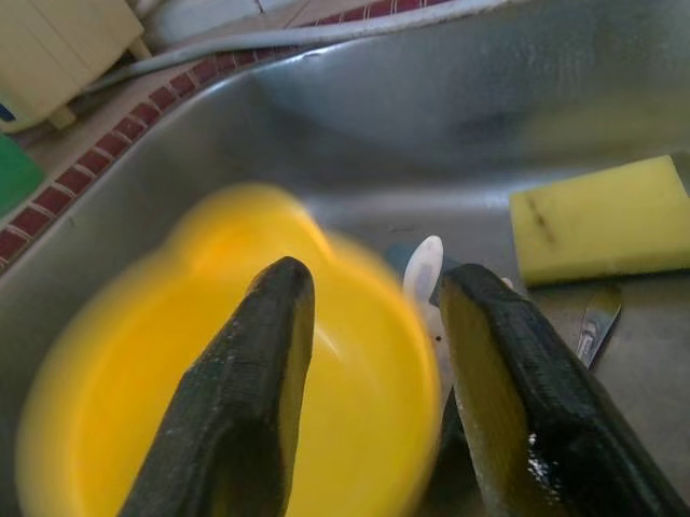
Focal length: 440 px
How do the surface at [371, 47] and the surface at [76, 49] compare, which is closer to the camera?
Answer:
surface at [371, 47]
How far does the yellow sponge at [603, 222] lie from the point of view of this shot in millimetres? No need to be exact. Just the number.
Answer:
250
Verify: the surface at [674, 326] has smaller depth from the camera than the surface at [106, 175].
Answer:
Yep.
What depth does the camera see the surface at [112, 236] at in millimetres? No need to be exact. Just the number.
Answer:
298
distance from camera to the surface at [55, 69] in millimetres? No need to be exact. Just the number.
Answer:
332
What's the camera's distance to the surface at [652, 163] in millimetres? No need to be exact. Just the number.
Answer:
248
